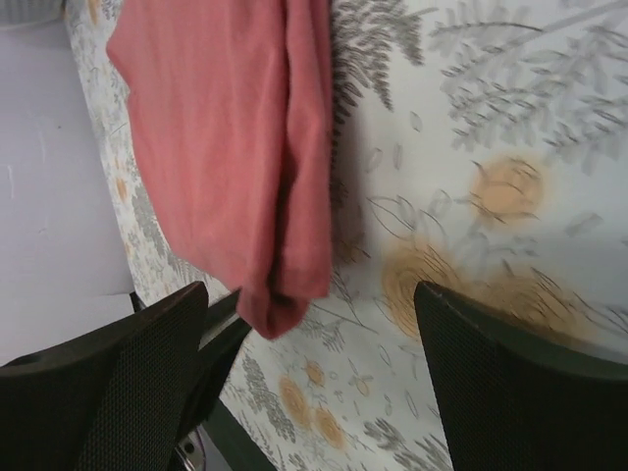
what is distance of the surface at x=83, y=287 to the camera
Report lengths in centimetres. Around 76.3 centimetres.
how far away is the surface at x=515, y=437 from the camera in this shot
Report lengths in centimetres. Around 7.6 centimetres.
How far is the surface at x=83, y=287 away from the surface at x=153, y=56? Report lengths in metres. Around 0.649 metres.
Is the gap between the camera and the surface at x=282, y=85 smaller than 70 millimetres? Nope.
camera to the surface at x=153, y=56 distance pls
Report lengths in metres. Around 0.262 metres.
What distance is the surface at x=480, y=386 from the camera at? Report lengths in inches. Around 3.6 inches.
